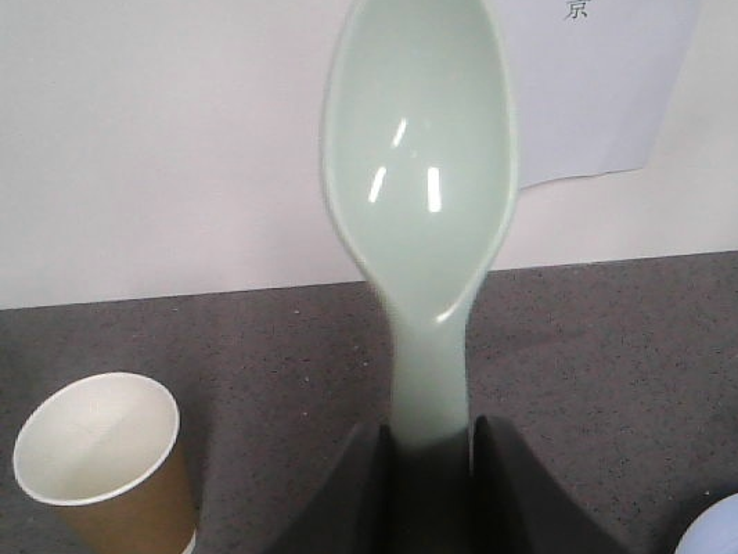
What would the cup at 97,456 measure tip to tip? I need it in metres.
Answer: I'd guess 0.133 metres.
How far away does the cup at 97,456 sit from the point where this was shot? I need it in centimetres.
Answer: I'd say 44.7 centimetres.
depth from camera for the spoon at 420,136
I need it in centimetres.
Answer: Close to 12.5 centimetres.
